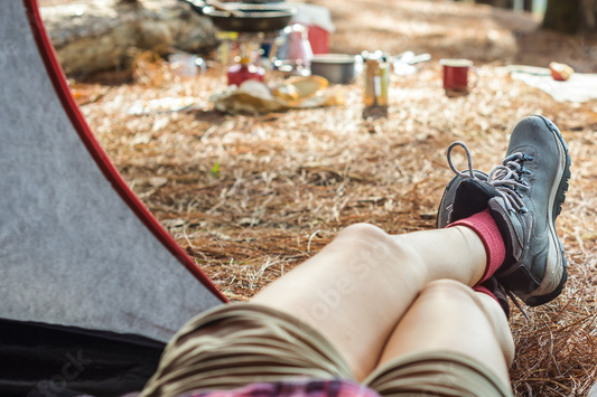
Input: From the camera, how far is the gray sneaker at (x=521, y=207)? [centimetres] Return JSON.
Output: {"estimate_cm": 144.6}
